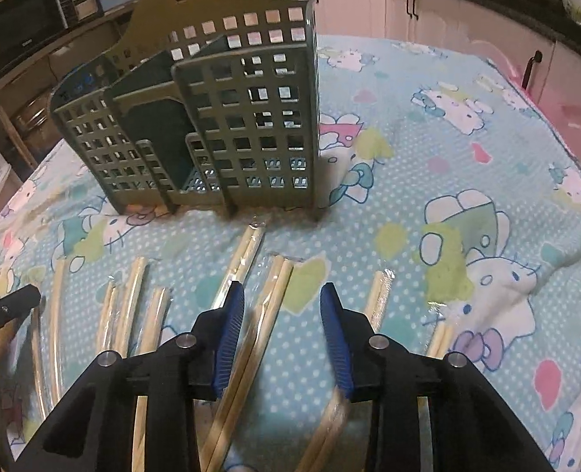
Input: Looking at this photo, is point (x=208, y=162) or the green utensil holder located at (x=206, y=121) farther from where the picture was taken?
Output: point (x=208, y=162)
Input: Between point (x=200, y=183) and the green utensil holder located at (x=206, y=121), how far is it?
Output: 6.0 centimeters
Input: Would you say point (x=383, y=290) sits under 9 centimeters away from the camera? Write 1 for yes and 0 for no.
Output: 0
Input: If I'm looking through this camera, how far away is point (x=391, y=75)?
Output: 28.7 centimeters
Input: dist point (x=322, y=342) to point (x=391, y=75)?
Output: 32.6 centimeters
